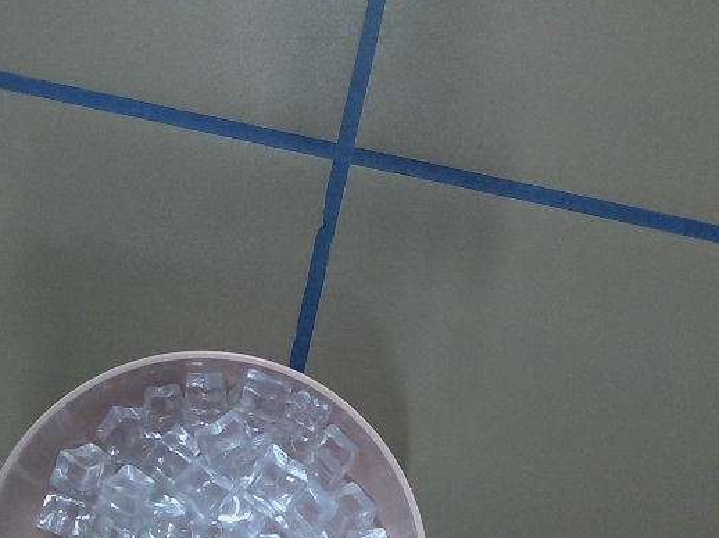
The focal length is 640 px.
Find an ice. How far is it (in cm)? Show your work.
Location: (82, 469)
Opposite edges: (64, 492), (98, 446)
Size in the image = √((98 - 64)² + (492 - 446)²) = 57 px
True size ≈ 2.8 cm
Distance = focal length × true size / size in the image = 640 × 2.8 / 57 = 31.4 cm
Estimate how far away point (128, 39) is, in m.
0.38
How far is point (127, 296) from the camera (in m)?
0.38
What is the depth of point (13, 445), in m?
0.38
